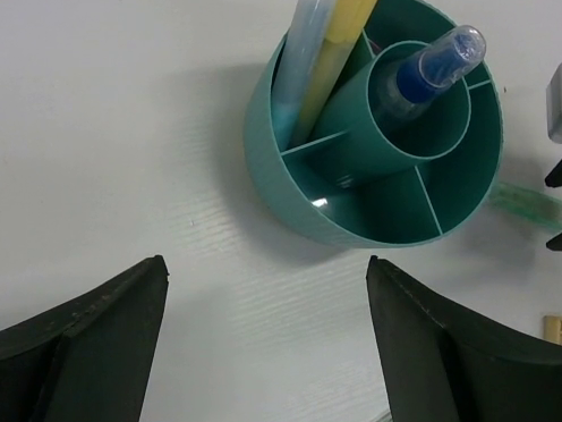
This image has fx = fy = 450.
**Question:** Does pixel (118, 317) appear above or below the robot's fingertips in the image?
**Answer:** below

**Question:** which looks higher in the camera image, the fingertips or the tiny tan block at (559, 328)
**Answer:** the fingertips

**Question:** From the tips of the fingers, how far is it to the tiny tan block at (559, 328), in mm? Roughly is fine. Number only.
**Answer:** 335

